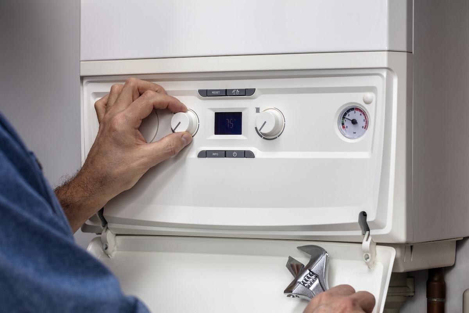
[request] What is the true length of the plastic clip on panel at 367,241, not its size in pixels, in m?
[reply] 0.070 m, roughly.
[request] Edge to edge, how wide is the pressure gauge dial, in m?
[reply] About 0.042 m across.
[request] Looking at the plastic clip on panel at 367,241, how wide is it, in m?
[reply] About 0.016 m.
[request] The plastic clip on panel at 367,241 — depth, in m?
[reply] Around 0.813 m.
